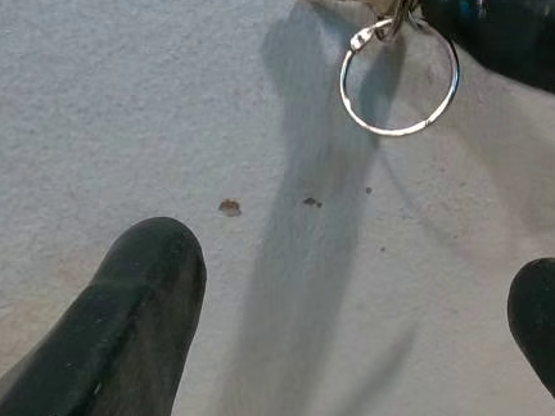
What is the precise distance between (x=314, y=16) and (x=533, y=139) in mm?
137

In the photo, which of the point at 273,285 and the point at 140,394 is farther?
the point at 273,285

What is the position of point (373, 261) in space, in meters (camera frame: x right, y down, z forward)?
(0.045, 0.025, 0.243)

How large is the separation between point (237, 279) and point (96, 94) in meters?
0.089

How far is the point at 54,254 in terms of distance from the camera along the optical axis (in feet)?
0.596

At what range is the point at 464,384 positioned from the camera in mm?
313

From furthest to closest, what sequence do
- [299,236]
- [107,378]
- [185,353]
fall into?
[299,236] → [185,353] → [107,378]

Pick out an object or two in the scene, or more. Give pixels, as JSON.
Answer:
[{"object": "key ring", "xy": [401, 78]}]

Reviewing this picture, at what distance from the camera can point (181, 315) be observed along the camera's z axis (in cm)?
8.8

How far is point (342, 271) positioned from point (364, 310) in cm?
2.9

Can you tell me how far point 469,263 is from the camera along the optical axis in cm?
26.9

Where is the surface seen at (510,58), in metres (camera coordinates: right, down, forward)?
(0.072, -0.046, 0.156)

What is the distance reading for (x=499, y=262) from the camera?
0.278 metres

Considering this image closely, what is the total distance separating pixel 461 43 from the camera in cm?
17.2

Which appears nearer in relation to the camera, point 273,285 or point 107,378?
point 107,378

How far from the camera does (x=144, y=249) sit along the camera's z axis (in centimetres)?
8.8

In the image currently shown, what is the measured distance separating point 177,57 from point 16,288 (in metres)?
0.094

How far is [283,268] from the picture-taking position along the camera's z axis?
0.224 m
